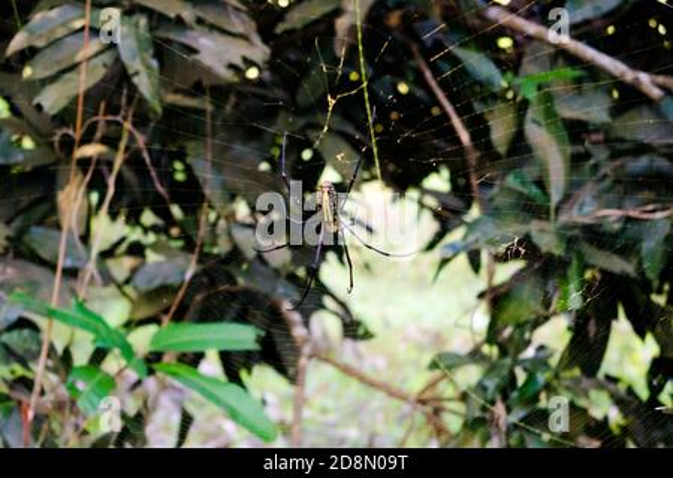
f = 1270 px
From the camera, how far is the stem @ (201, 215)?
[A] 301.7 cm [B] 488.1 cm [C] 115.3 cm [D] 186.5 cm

[C] 115.3 cm

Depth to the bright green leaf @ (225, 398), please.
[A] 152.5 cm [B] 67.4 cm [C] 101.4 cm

[C] 101.4 cm

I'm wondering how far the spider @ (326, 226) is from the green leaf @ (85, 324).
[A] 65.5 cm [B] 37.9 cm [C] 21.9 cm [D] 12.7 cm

[C] 21.9 cm

